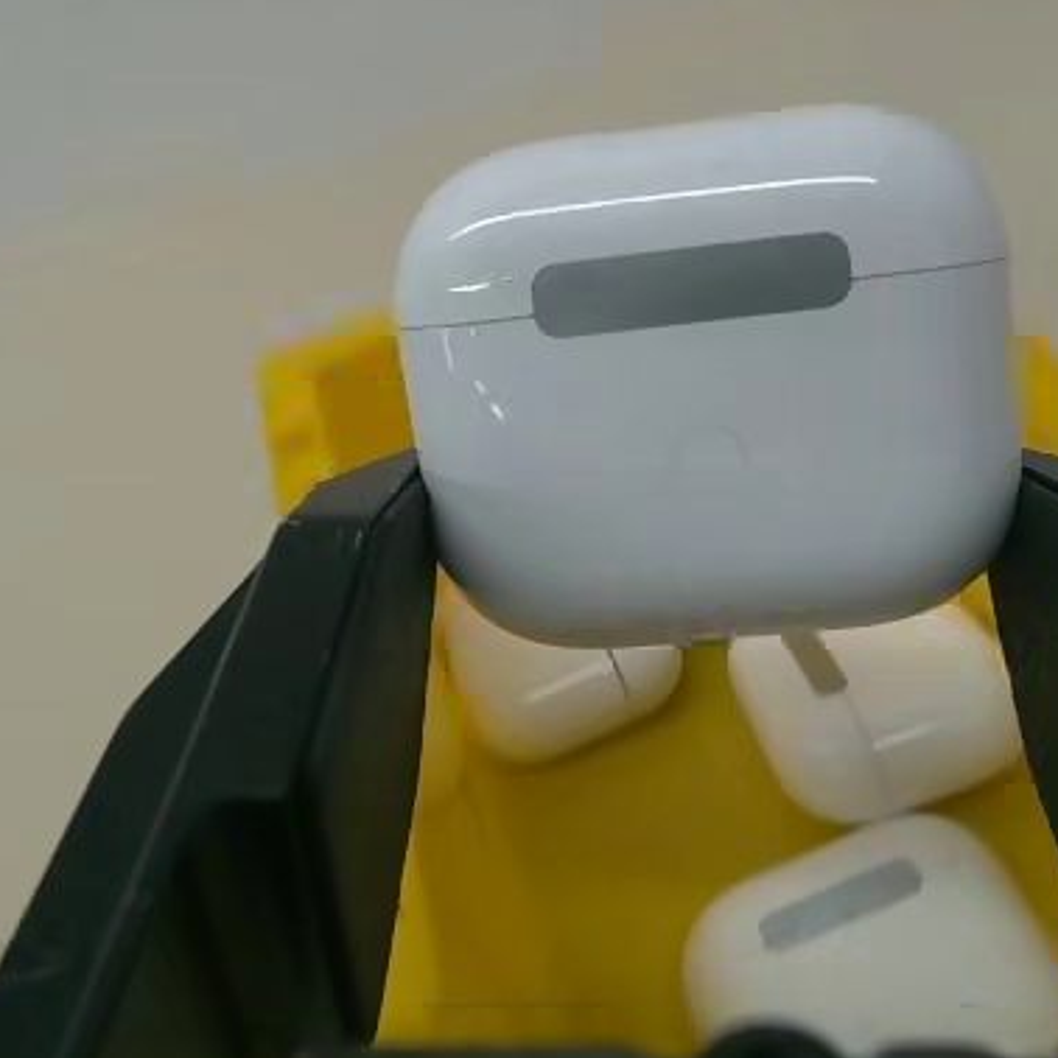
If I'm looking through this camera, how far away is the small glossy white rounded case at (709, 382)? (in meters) 0.087 meters
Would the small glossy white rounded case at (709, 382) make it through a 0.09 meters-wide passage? yes
